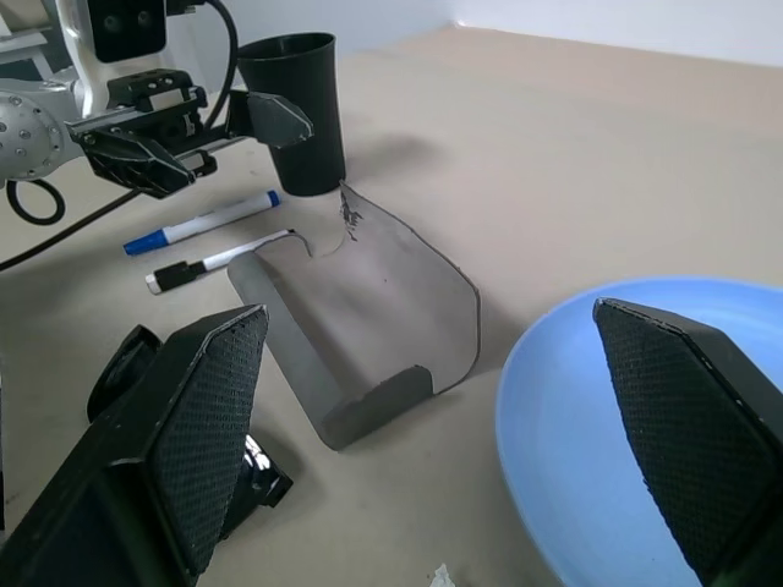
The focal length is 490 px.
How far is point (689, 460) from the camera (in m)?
0.071
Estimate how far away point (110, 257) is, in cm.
39.0
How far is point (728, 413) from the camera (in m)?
0.064
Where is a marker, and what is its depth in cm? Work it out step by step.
Pixel: (226, 214)
Edges: (125, 251), (278, 197)
Size in the image = sqrt((278 - 125)^2 + (251 - 197)^2) = 162 px
Physical size: about 12.9 cm
Distance from the camera = focal length * physical size / size in the image = 490 * 12.9 / 162 = 39.0 cm
